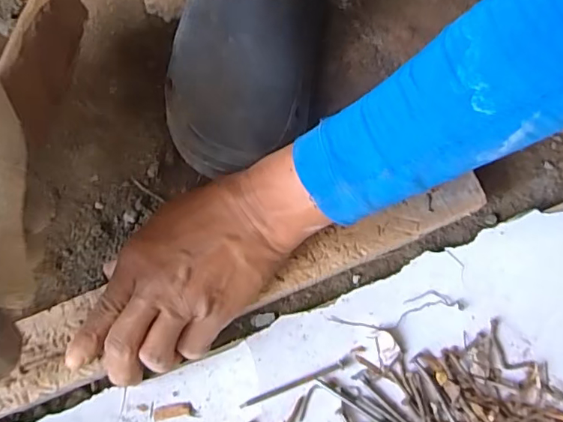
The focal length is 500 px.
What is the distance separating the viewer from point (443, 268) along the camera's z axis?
36.6 centimetres

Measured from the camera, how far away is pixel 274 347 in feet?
1.182

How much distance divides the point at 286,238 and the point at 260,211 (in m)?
0.024

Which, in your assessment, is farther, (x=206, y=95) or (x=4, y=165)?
(x=206, y=95)

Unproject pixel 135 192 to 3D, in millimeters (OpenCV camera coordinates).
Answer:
(-118, -15, 408)

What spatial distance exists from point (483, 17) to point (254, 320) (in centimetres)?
25.5

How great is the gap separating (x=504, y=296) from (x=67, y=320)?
31.0 centimetres

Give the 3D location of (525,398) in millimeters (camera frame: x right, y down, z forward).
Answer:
(166, 128, 337)

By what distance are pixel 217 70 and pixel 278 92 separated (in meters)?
0.049

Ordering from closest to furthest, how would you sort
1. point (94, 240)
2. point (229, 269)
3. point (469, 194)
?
point (229, 269), point (469, 194), point (94, 240)

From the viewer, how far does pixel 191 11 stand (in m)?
0.404

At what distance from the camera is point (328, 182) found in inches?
10.94

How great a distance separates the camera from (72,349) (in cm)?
33.3

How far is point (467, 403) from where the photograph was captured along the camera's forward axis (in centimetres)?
33.4

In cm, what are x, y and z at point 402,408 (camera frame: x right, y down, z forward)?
(8.3, 13.5, 34.2)

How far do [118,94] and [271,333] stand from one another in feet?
0.787

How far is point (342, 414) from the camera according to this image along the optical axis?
343mm

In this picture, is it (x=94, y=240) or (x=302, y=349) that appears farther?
(x=94, y=240)

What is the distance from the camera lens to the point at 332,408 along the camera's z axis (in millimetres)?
346

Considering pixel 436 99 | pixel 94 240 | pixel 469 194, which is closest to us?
pixel 436 99

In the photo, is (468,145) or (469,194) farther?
(469,194)

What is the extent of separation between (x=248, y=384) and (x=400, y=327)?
0.115 m

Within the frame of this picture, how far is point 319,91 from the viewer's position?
1.353 feet
